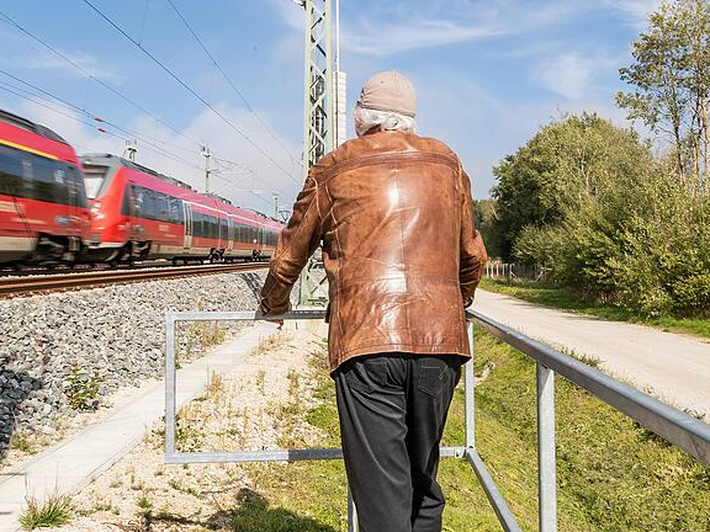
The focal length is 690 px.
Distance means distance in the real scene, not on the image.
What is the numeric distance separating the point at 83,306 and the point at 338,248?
9146 millimetres

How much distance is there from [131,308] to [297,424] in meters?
5.54

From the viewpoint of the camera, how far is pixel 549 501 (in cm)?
232

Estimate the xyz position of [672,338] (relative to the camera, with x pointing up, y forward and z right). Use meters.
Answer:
(-1.94, 18.67, 8.55)

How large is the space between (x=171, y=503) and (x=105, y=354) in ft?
16.0

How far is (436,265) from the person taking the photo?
2.33 metres

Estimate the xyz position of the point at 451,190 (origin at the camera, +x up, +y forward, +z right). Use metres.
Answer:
(0.27, 2.41, 0.34)

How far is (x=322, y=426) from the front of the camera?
7.29 metres

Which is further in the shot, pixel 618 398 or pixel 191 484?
pixel 191 484

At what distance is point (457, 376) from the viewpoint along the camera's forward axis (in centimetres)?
240

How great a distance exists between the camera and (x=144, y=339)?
34.0 feet

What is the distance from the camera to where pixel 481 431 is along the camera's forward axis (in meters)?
10.7

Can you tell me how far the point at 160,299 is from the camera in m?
13.5

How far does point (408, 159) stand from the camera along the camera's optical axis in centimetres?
235

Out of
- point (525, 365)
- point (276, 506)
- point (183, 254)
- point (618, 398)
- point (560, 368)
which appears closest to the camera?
point (618, 398)

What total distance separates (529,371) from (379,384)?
43.3 feet

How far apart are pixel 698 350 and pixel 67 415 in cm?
1471

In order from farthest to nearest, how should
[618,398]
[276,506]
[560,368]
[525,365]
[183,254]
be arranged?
1. [183,254]
2. [525,365]
3. [276,506]
4. [560,368]
5. [618,398]

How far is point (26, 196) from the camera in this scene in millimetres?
14303

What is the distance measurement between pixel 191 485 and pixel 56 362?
3.67m

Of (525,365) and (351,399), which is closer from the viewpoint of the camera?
(351,399)

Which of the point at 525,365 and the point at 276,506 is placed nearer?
the point at 276,506

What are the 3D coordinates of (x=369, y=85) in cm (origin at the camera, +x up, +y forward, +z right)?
(65, 248, 5)
